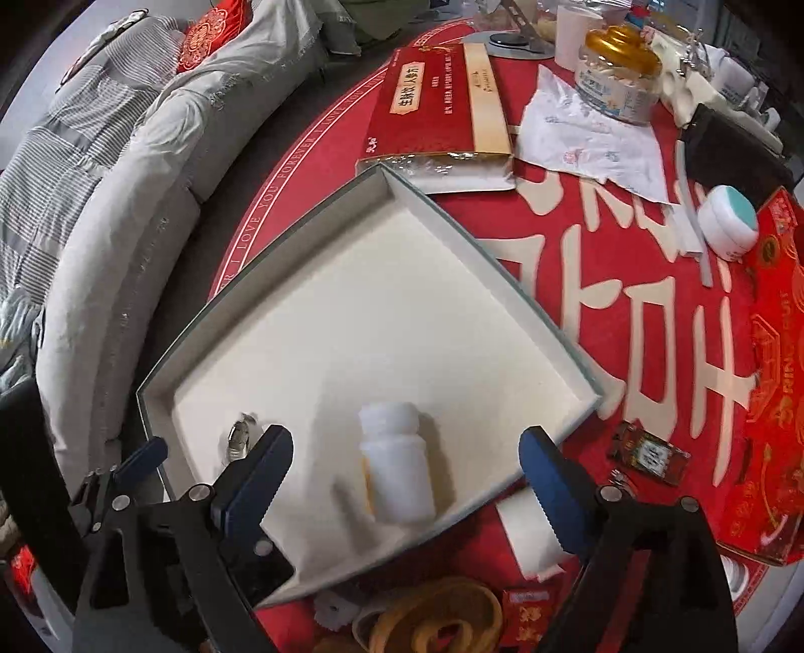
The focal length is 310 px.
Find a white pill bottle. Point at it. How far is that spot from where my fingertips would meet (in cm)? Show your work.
Where the fingertips would meet: at (408, 428), depth ≈ 12.9 cm
White pill bottle: at (397, 467), depth ≈ 14.2 cm
Forward = object depth - fingertip depth = 14.2 - 12.9 = 1.3 cm
Right of the fingertips ≈ -0.5 cm
Down from the fingertips ≈ 2.4 cm
Straight-line distance = √(forward² + right² + down²) = √(1.3² + (-0.5)² + 2.4²) = 2.8 cm
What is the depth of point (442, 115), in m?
0.220
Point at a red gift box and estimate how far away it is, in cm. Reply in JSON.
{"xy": [437, 106], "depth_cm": 22.5}
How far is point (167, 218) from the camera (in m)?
0.602
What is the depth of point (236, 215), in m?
0.863
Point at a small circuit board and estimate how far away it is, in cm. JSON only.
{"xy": [648, 457], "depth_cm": 13.7}
